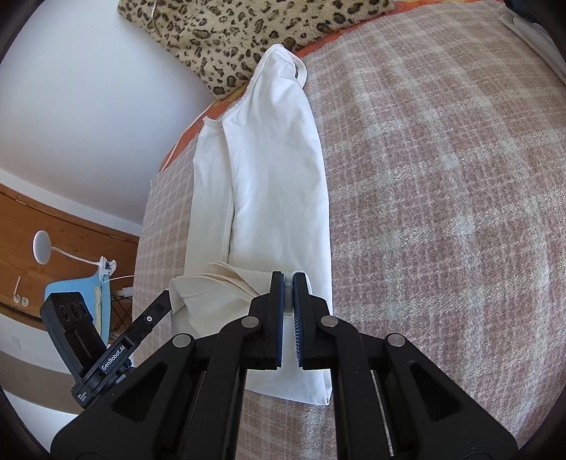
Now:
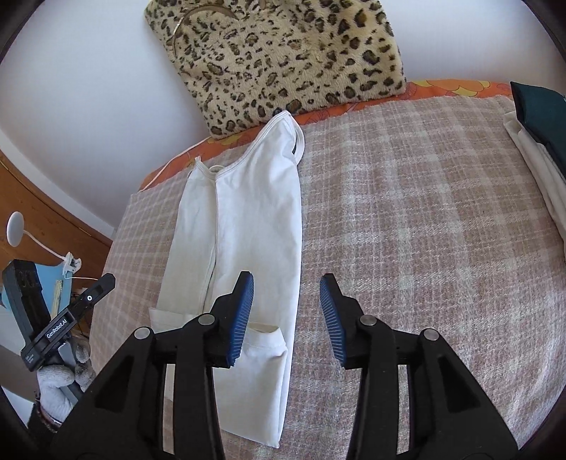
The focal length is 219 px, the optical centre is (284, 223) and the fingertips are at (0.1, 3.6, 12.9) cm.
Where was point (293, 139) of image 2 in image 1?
[290, 64]
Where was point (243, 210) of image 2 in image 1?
[255, 140]
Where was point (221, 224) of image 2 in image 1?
[234, 161]
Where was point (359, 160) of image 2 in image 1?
[364, 65]
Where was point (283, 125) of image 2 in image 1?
[276, 54]
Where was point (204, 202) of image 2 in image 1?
[217, 150]
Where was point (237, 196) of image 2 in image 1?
[246, 131]
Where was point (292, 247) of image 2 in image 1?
[310, 156]
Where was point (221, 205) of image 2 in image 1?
[232, 143]
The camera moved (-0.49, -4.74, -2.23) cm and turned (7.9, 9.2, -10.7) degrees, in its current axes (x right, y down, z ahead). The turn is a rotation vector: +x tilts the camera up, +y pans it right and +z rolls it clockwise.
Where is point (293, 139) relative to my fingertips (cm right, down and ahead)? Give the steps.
Match in image 1: (290, 64)
Lens distortion: too large to triangulate
Estimated depth ~ 24.0 cm
Right of the camera ~ 1.0 cm
Down from the camera ~ -9.8 cm
From the fingertips = (right, down, depth) - fingertips = (1.0, -9.8, 24.0) - (0.1, 3.6, 12.9) = (0.9, -13.4, 11.1) cm
Is that point where the fingertips would close? no
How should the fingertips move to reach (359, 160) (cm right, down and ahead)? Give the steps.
Match in image 1: (364, 65)
Lens distortion: too large to triangulate
Estimated depth ~ 21.1 cm
Right of the camera ~ 7.8 cm
Down from the camera ~ -6.6 cm
From the fingertips = (right, down, depth) - fingertips = (7.8, -6.6, 21.1) - (0.1, 3.6, 12.9) = (7.7, -10.2, 8.2) cm
Is that point where the fingertips would close? no
